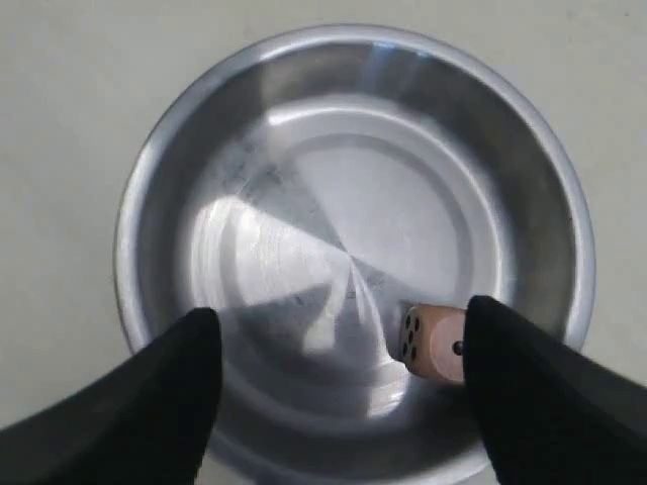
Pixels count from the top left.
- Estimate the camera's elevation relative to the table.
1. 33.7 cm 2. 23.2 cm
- 2
